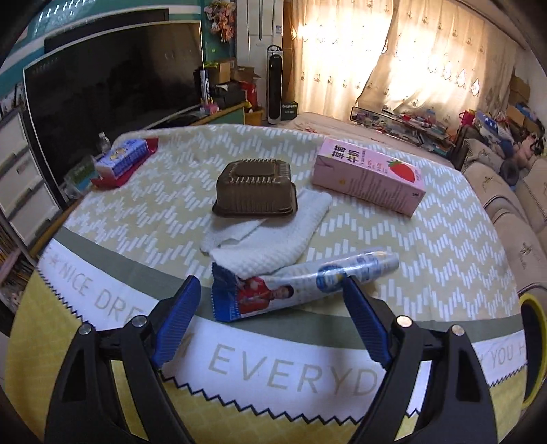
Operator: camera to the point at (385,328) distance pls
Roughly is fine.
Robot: 68 mm
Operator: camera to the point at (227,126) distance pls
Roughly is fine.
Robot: 273 mm
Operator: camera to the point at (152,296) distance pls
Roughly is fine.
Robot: 129 mm
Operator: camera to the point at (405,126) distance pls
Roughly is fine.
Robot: 1771 mm
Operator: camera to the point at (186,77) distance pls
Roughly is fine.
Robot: 1341 mm
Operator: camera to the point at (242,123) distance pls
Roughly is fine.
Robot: 1854 mm
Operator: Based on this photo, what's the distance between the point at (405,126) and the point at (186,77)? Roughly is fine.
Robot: 2217 mm
